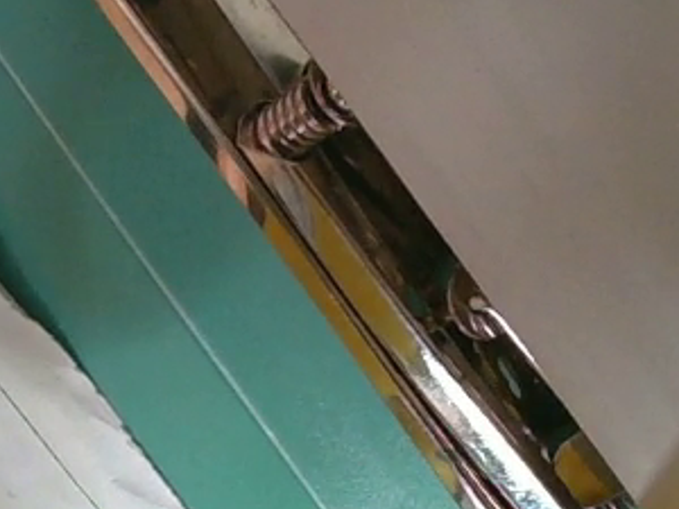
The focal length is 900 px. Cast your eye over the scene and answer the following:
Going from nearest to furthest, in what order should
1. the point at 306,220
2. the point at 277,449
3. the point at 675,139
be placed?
1. the point at 675,139
2. the point at 306,220
3. the point at 277,449

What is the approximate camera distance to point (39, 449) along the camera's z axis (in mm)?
125

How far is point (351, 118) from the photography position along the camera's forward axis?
0.266 feet

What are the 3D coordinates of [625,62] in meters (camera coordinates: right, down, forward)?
(0.021, -0.014, 0.066)

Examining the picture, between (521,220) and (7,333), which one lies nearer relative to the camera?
(521,220)

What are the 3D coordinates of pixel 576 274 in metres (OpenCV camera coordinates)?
(0.019, 0.002, 0.075)

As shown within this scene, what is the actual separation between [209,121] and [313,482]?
0.05 m

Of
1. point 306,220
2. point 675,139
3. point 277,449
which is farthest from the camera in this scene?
point 277,449

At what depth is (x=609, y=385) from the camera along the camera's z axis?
0.254 ft

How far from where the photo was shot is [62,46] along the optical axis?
0.323 feet

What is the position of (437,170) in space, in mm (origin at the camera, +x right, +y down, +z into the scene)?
(8, -7, 76)

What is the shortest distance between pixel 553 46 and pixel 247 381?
5.6 centimetres

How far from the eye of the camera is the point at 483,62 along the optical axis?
0.07 metres

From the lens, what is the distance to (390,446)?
0.10 metres

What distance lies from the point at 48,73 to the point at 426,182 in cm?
4.9

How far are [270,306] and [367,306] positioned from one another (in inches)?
0.63

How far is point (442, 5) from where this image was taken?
0.229 feet

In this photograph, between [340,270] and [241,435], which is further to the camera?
[241,435]

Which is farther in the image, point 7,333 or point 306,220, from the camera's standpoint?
point 7,333

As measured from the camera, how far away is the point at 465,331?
0.09 metres

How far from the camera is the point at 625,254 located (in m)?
0.07

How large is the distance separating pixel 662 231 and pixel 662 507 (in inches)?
1.04
